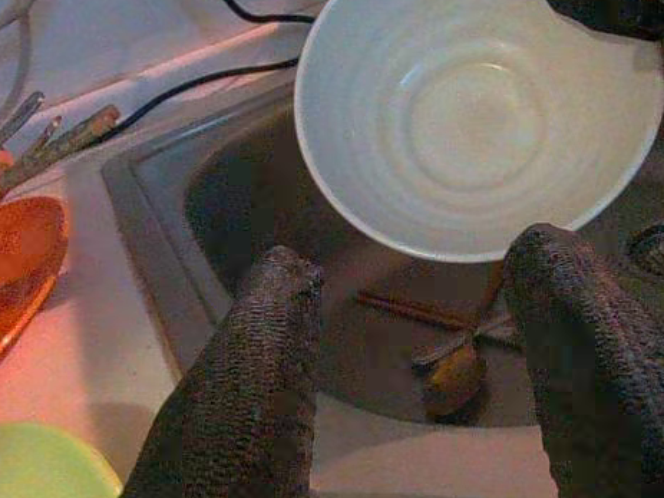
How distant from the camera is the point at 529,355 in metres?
0.09

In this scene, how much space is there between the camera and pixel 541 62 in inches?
10.76

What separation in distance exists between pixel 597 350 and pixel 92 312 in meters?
0.28

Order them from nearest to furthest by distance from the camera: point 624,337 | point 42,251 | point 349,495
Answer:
point 624,337 < point 349,495 < point 42,251

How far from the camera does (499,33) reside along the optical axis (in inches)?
11.06

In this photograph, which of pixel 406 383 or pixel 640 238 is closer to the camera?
pixel 406 383

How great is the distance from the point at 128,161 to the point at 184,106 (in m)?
0.09

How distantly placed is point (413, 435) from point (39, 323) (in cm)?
20.9

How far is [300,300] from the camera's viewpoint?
0.09 m

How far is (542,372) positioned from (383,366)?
1.240ft

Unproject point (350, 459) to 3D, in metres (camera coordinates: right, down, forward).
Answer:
(0.006, 0.066, 0.183)

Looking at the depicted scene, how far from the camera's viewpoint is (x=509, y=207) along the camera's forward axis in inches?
10.41

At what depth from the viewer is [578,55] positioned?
0.26 meters

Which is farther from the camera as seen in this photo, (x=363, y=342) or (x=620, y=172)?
(x=363, y=342)

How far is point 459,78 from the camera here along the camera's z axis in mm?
294

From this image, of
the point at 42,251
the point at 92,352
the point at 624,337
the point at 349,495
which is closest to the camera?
the point at 624,337

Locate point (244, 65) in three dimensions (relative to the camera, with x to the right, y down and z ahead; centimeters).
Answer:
(-7.6, -16.0, 50.8)

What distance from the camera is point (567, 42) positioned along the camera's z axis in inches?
10.27

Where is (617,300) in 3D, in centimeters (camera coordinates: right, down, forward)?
(3.6, 0.7, 7.2)

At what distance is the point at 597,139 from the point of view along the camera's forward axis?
0.818 ft

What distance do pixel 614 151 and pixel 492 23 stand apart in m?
0.09

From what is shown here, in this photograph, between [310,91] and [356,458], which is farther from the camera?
[310,91]

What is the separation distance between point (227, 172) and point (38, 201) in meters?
0.13
